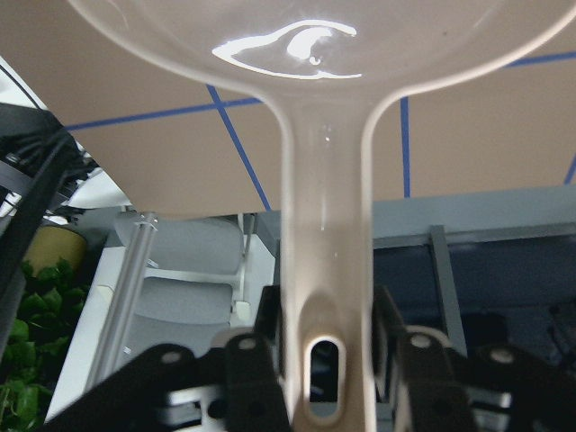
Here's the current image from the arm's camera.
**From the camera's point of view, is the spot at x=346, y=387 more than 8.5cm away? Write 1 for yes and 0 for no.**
1

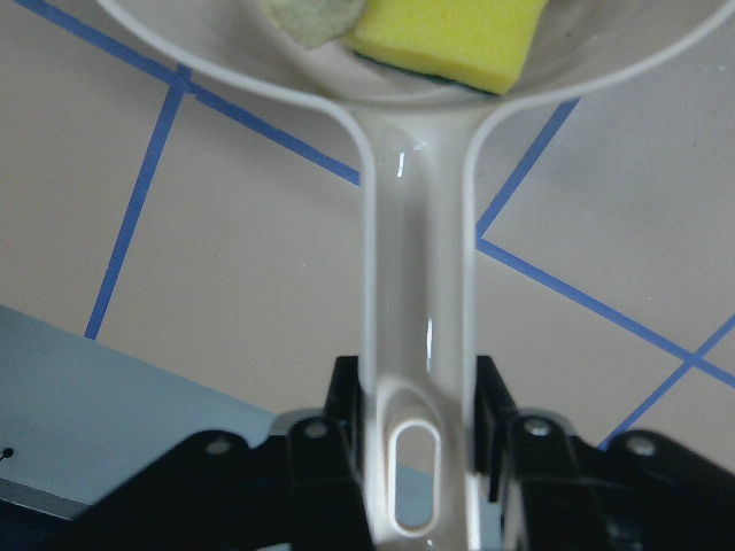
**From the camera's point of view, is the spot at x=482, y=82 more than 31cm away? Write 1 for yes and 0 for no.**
0

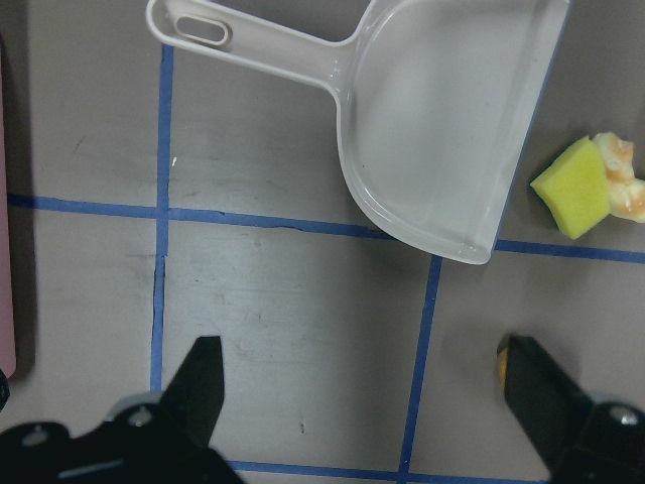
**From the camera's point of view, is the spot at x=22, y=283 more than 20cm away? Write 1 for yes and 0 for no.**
1

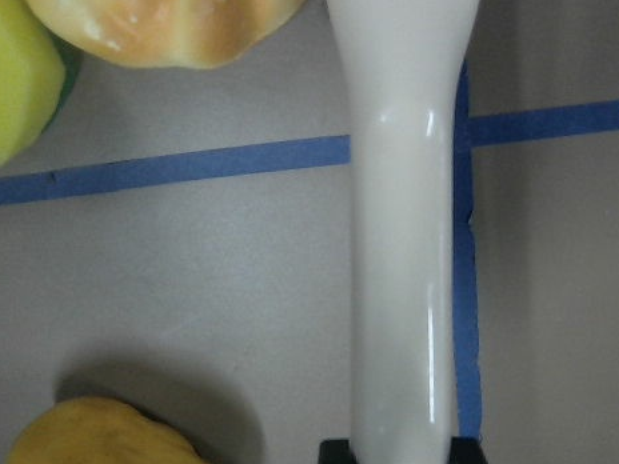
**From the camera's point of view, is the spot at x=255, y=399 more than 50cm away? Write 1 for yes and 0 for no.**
0

